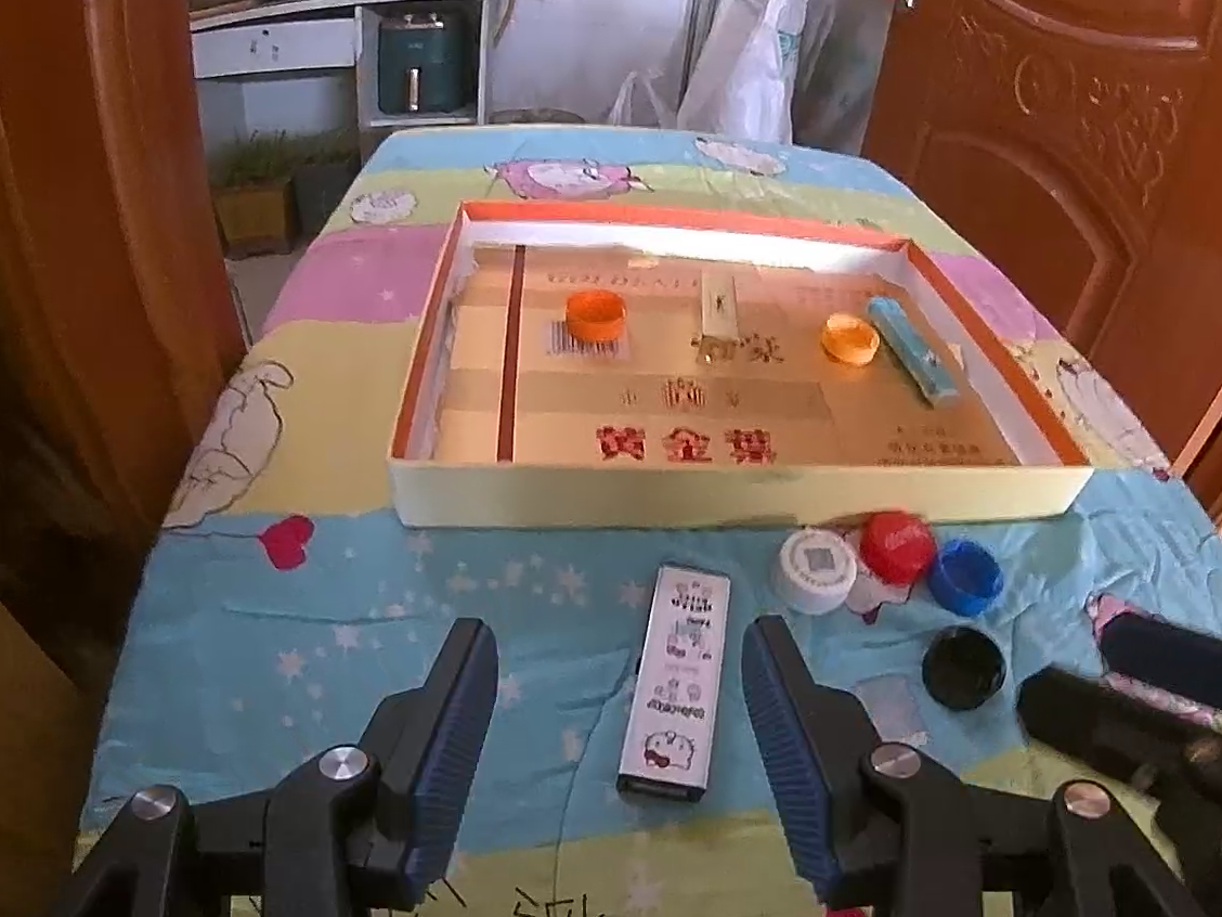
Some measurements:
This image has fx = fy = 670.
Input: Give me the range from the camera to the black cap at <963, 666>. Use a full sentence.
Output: In this image, the depth of the black cap at <963, 666> is roughly 20.0 cm.
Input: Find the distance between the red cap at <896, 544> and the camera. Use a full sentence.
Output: Relative to the camera, the red cap at <896, 544> sits at a depth of 23.6 cm.
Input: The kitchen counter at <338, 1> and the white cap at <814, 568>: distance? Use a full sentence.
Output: The kitchen counter and the white cap at <814, 568> are 167.9 cm apart.
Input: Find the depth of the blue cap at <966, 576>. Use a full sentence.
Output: The blue cap at <966, 576> lies at roughly 23.6 cm from the camera.
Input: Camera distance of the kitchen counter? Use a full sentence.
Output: Measured from the camera, the kitchen counter is 120.2 cm away.
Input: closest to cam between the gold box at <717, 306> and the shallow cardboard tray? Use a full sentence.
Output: Comparing how far the gold box at <717, 306> and the shallow cardboard tray are from the camera, the nearer is the shallow cardboard tray.
